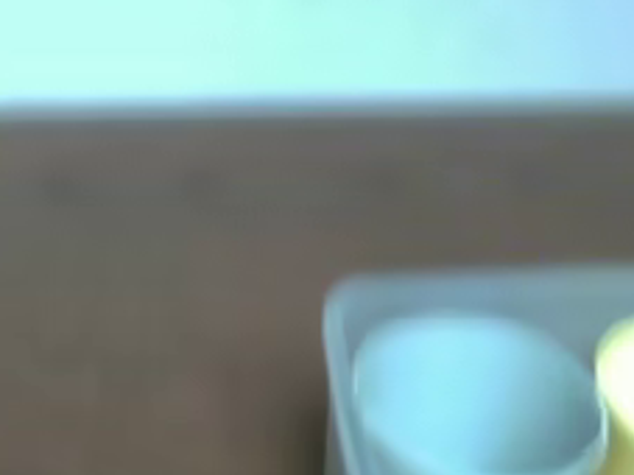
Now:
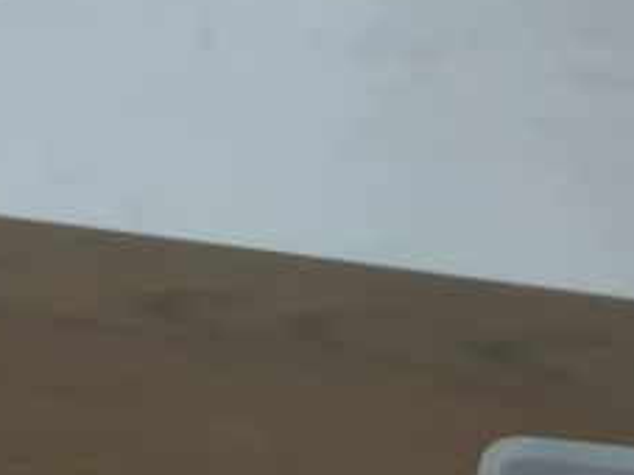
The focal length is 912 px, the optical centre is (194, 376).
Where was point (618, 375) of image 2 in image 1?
[486, 185]
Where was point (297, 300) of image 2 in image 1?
[178, 158]
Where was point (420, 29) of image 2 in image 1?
out of view
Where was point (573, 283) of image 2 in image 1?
[442, 98]
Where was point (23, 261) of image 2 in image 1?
out of view
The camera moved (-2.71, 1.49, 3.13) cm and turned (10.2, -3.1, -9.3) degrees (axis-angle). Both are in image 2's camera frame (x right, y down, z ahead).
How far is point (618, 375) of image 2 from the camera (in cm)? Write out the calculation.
Match in image 1: (486, 185)
Lens distortion: small
Corrected for the turn = (486, 185) rotated by (-10.2, 3.1, 9.3) degrees = (550, 401)
Parallax in x = 550 - 618 = -68 px
Pixels from centre = 550 - 194 = 356 px
Depth = (focal length * move right - pixels from centre * move ahead) / parallax = (912 * (-2.71) - 356 * 3.13) / (-68) = (-2471.52 - 1114.28) / (-68) = -3585.8 / (-68) = 52.7 cm
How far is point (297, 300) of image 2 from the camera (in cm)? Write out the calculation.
Match in image 1: (178, 158)
Lens distortion: small
Corrected for the turn = (178, 158) rotated by (-10.2, 3.1, 9.3) degrees = (249, 328)
Parallax in x = 249 - 297 = -48 px
Pixels from centre = 249 - 194 = 55 px
Depth = (focal length * move right - pixels from centre * move ahead) / parallax = (912 * (-2.71) - 55 * 3.13) / (-48) = (-2471.52 - 172.15) / (-48) = -2643.67 / (-48) = 55.1 cm
